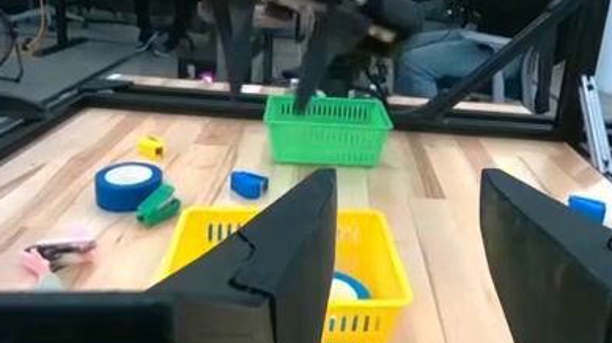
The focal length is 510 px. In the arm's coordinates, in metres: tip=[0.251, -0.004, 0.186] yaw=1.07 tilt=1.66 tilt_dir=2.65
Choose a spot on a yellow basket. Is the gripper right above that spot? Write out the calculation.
Yellow basket: pixel (359, 323)
Where the gripper would land: below the picture
Offset right in the picture ≈ 0.000 m
Offset up in the picture ≈ 0.161 m
Picture right, in the arm's axes = (cos(yaw), sin(yaw)) = (cos(1.07), sin(1.07)) = (0.480, 0.877)
Picture up, in the arm's axes = (-sin(yaw), cos(yaw)) = (-0.877, 0.480)
Move = offset right × picture right + offset up × picture up = 0.000 × (0.480, 0.877) + 0.161 × (-0.877, 0.480) = (-0.141, 0.077) m
Target = tip + move = (0.251, -0.004) + (-0.141, 0.077) = (0.110, 0.073) m
Length of the move = √((-0.141)² + 0.077²) = 0.161 m
Lined up (within 0.02 m)? 0.161 ≥ 0.02, so no
